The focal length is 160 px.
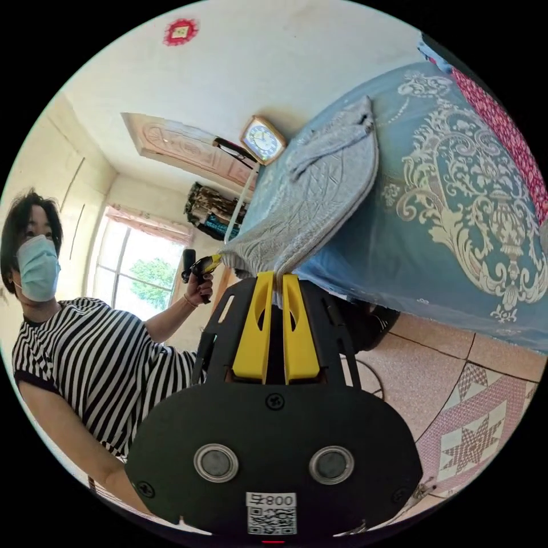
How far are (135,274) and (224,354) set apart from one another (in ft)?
12.721

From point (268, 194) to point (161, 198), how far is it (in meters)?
2.844

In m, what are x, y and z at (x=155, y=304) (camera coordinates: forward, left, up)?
(2.896, 2.651, -0.584)

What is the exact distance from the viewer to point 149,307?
111.81 inches

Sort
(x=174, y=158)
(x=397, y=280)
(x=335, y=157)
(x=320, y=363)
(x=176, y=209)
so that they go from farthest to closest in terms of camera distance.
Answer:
(x=176, y=209) → (x=174, y=158) → (x=335, y=157) → (x=397, y=280) → (x=320, y=363)

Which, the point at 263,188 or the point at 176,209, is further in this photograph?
the point at 176,209

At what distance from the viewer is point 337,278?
367mm

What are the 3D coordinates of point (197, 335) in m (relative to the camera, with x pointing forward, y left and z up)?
(3.186, 1.753, -1.280)

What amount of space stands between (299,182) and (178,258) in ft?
10.242

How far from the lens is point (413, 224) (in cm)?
18.6

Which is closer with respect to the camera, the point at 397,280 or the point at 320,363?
the point at 320,363

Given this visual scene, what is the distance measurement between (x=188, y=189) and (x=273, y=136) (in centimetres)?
225.9

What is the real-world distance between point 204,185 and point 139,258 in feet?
6.730

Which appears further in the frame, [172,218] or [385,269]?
[172,218]

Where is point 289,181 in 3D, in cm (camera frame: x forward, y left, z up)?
(65.5, -6.1, 43.9)

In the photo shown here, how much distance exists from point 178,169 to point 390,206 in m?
2.606

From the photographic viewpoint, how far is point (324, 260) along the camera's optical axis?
0.365 metres

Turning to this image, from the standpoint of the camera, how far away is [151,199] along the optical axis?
7.567 ft

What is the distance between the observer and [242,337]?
72 mm

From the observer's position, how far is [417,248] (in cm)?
17.6

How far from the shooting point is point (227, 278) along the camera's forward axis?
3.287m

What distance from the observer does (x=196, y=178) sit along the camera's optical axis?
6.366 feet

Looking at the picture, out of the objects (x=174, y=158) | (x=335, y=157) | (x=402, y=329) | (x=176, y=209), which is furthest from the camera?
(x=176, y=209)
